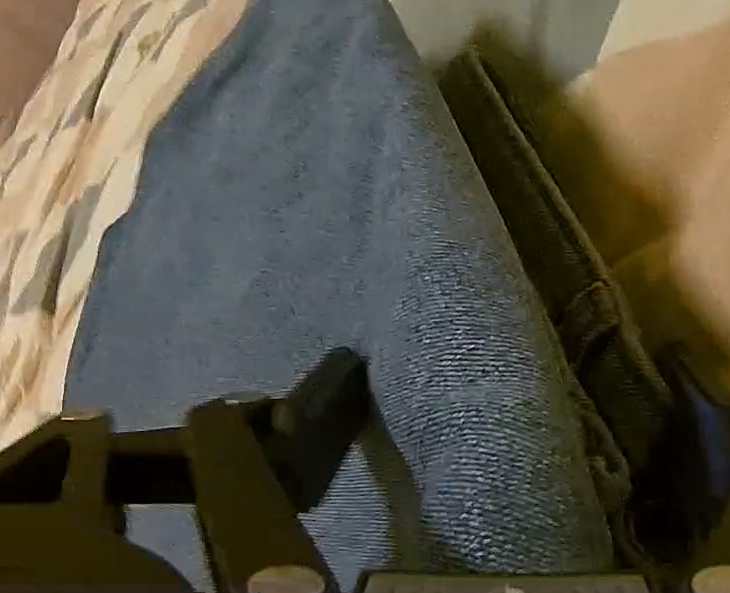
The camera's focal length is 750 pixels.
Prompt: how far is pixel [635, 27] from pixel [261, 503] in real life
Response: Roughly 175 millimetres in a straight line.

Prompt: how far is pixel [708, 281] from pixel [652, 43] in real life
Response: Roughly 79 millimetres in a straight line.

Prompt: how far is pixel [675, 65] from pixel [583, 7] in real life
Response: Roughly 49 millimetres in a straight line.

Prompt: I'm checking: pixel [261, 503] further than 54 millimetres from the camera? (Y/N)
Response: Y

